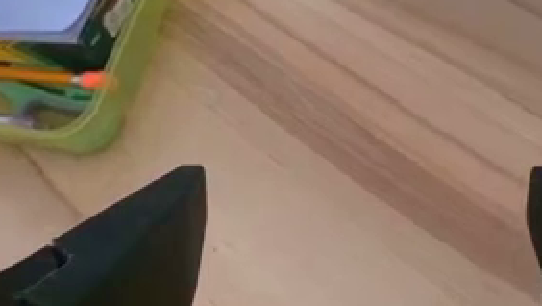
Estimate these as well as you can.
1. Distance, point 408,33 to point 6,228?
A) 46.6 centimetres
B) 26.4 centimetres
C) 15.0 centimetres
B)
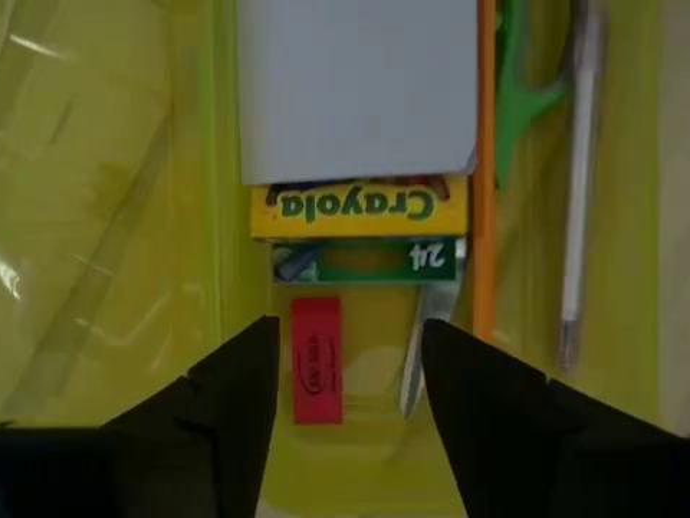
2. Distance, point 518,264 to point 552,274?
1.5 centimetres
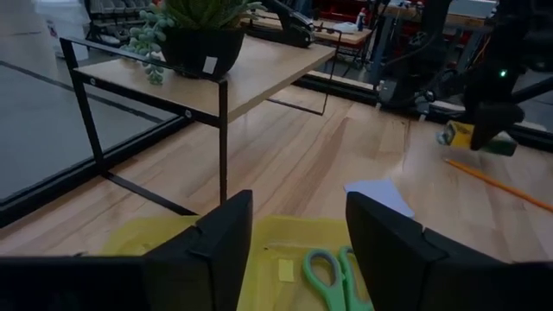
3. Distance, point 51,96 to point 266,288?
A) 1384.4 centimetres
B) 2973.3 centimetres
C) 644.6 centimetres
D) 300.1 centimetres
D)
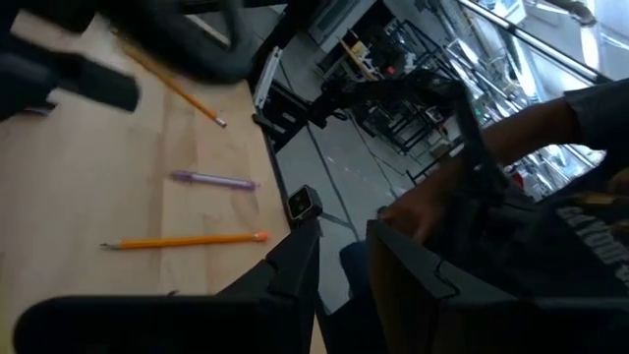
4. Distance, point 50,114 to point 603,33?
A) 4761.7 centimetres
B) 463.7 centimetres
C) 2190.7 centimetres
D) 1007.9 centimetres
B)
